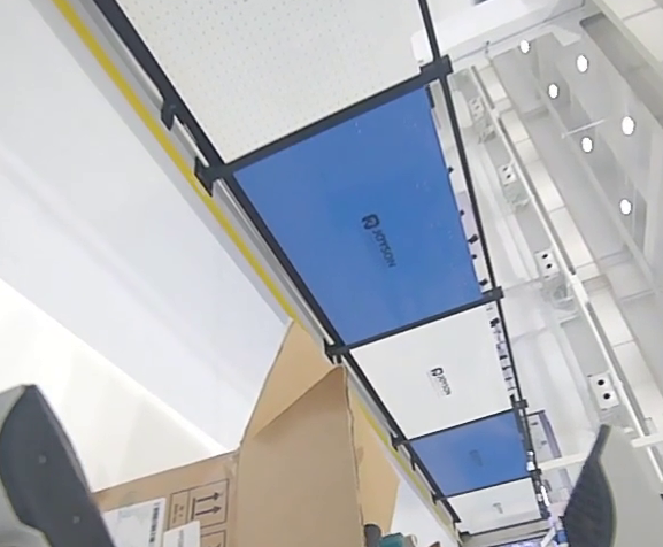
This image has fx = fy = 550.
The camera is separated from the spot at 359,41 by 2.34 m.
The camera sees the spot at 468,453 at a depth of 4.55 m.
From the camera's viewpoint, the farther of the spot at 239,171 and the spot at 159,54 is the spot at 239,171.
Weighing the spot at 197,392 against the spot at 660,406 for camera distance, the nearer is the spot at 197,392.
The vector from the spot at 359,41 to the spot at 159,54 has a length of 0.77 m.
The distance of the spot at 197,392 from the spot at 354,189 is about 1.31 m.
